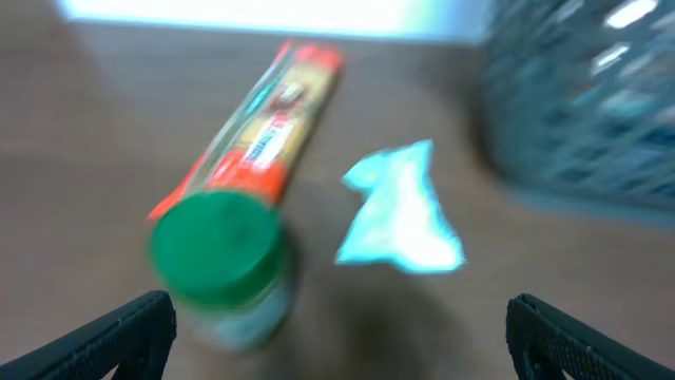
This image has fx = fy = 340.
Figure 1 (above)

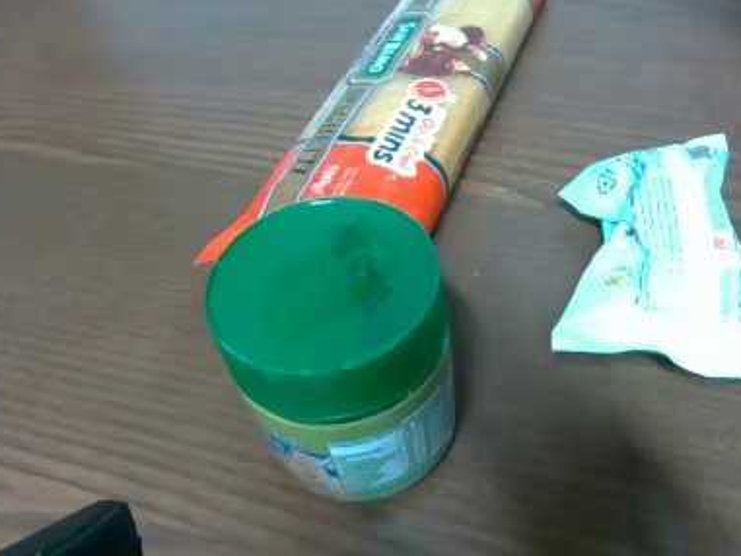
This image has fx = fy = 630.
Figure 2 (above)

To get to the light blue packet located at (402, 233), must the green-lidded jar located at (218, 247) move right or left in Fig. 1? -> Right
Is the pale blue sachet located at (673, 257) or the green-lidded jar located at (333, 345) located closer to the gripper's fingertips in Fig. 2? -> The green-lidded jar
